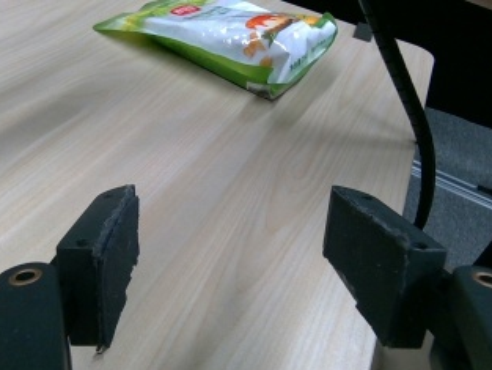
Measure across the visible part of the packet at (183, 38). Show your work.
Physical size ≈ 21.8 cm
Opposite edges: (95, 25), (319, 59)
Size in pixels = sqrt((319 - 95)^2 + (59 - 25)^2) = 227 px
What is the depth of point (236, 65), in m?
0.28
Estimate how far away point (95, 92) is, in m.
0.27
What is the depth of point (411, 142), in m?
0.28
